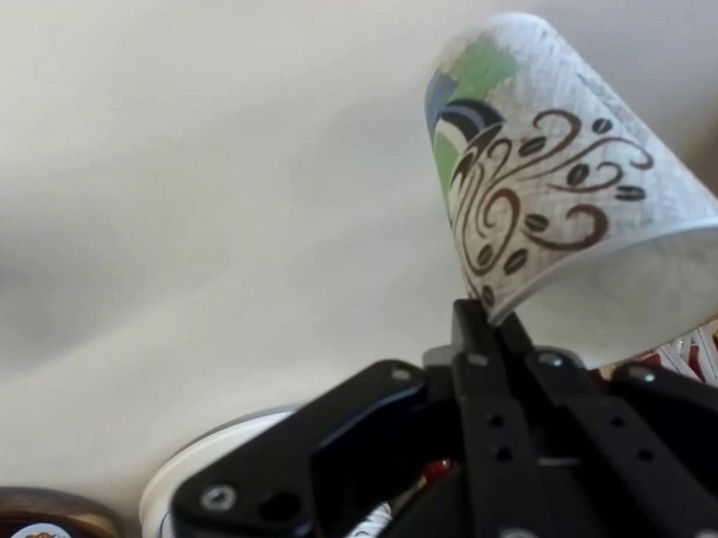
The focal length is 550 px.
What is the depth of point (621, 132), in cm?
14.3
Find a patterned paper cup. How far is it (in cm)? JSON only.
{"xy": [618, 211], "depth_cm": 12.7}
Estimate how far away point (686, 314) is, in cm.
16.7
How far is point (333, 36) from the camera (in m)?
0.240
